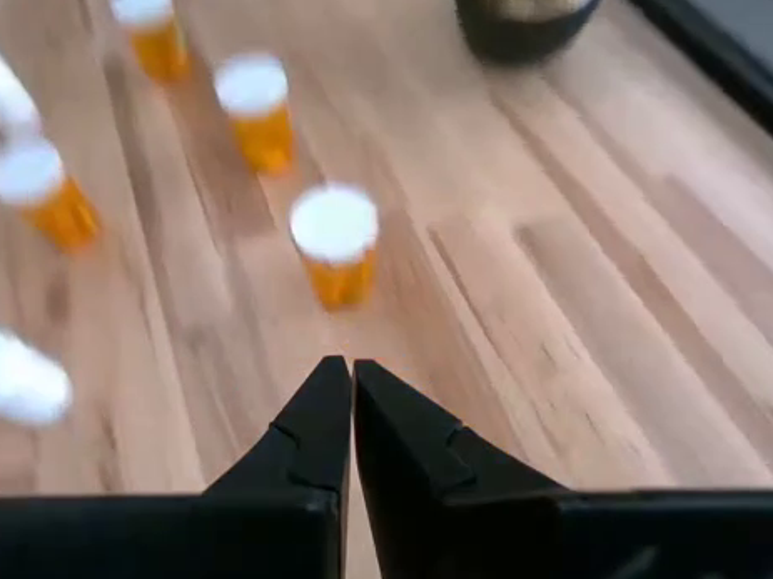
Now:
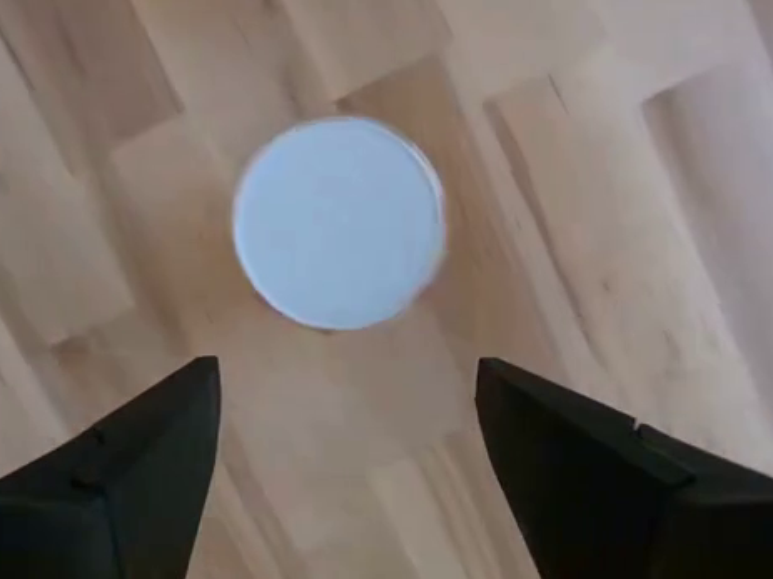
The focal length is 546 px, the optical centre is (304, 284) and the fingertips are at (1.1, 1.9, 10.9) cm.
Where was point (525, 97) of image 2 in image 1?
[449, 224]
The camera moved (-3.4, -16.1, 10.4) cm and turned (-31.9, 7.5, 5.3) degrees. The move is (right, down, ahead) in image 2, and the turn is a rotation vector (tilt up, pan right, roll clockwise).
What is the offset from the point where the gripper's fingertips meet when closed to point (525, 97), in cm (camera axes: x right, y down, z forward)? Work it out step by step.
In image 1: (449, 224)
Lens distortion: small
With the camera's turn undone = (449, 224) rotated by (31.9, -7.5, -5.3) degrees = (377, -152)
Parallax in y = -152 - 97 = -249 px
Pixels from centre = -152 - 284 = -436 px
Depth = (focal length * move down - pixels from centre * move ahead) / parallax = (546 * (-16.1) - (-436) * 10.4) / (-249) = (-8790.6 - (-4534.4)) / (-249) = -4256.2 / (-249) = 17.1 cm
Right of the camera = (x - centre x) * depth / focal length = (525 - 304) * 17.1 / 546 = 6.9 cm
Down from the camera = (y - centre y) * depth / focal length = (97 - 284) * 17.1 / 546 = -5.9 cm
Offset = (right, down, depth) - fingertips = (6.9, -5.9, 17.1) - (1.1, 1.9, 10.9) = (5.8, -7.8, 6.2) cm
Between the fingers? no
